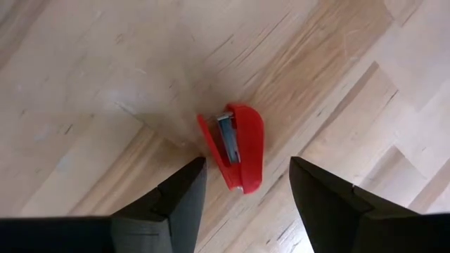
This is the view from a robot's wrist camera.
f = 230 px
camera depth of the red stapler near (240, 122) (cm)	9.5
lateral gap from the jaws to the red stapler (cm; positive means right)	-0.6
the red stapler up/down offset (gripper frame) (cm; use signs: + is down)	-2.4
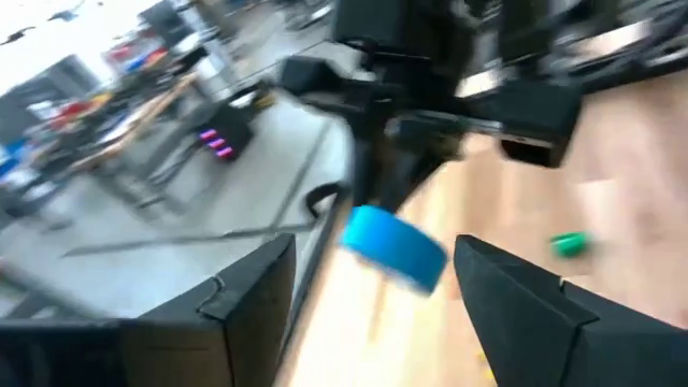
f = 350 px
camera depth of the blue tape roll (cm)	19.1
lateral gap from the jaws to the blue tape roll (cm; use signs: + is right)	0.7
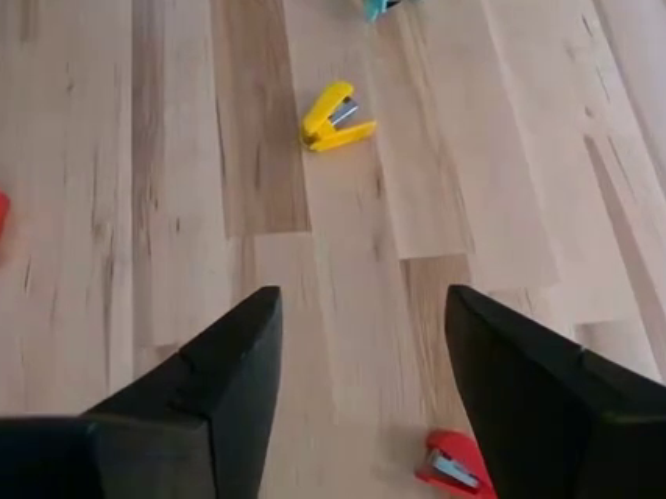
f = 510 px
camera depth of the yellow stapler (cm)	27.3
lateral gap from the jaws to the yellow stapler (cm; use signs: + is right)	-0.4
